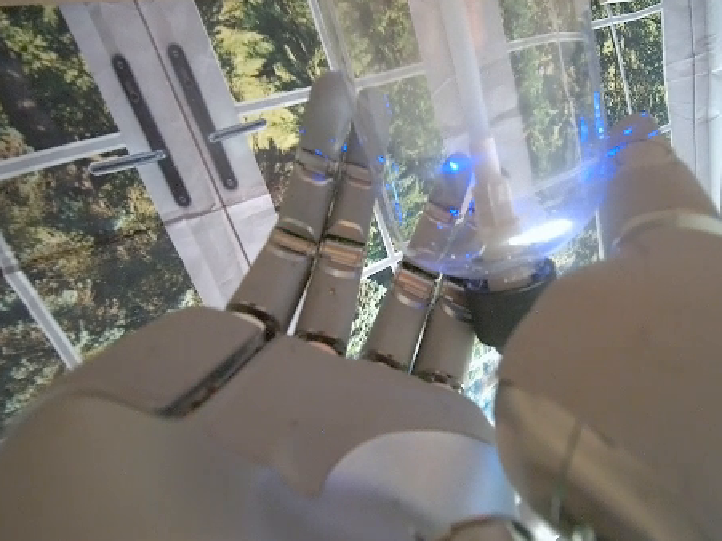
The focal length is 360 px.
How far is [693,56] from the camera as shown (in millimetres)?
579

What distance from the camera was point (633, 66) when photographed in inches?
22.37

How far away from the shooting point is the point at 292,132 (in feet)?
1.337

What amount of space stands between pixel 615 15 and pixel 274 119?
57.7 cm

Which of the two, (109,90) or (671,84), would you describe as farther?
(671,84)

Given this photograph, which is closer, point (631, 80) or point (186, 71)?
point (186, 71)

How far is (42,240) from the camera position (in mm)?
353

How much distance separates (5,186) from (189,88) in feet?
0.537

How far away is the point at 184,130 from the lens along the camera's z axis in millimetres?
373

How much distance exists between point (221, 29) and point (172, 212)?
0.171 meters

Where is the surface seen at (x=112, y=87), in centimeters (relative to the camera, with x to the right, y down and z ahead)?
(-21.5, -14.9, 35.1)

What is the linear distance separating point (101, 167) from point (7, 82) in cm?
7.8

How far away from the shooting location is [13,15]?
0.326 metres

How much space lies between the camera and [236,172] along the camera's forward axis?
1.289 feet

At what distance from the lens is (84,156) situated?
35.2cm

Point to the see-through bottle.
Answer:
(521, 120)

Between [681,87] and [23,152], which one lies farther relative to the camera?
[681,87]

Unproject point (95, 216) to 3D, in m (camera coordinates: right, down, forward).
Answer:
(-0.236, -0.044, 0.361)
